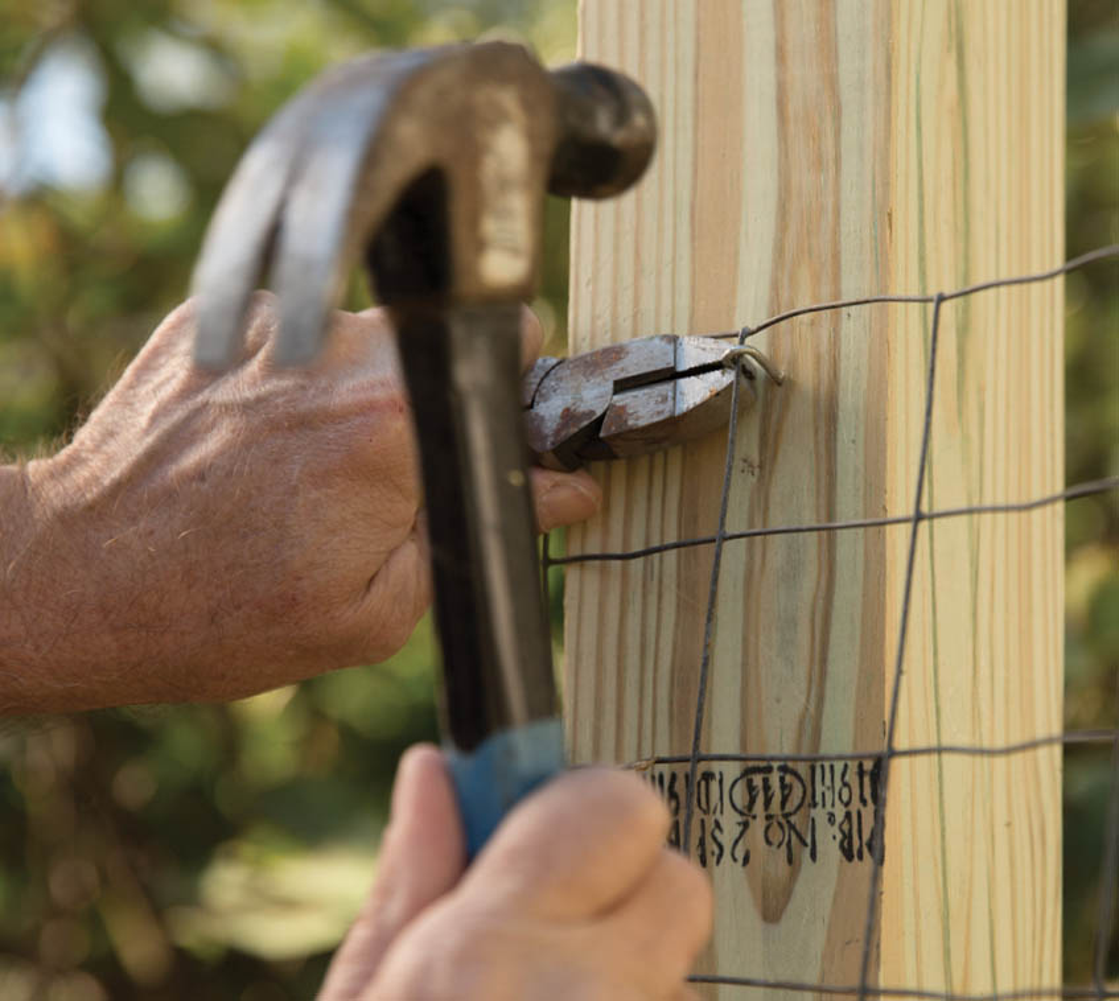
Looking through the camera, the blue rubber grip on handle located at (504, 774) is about 57.2 cm away.
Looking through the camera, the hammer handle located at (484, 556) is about 57.7 cm away.
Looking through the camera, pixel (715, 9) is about 85.7 cm away.
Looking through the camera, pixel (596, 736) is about 85.9 cm away.
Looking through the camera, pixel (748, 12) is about 84.7 cm away.
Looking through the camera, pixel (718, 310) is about 84.7 cm away.
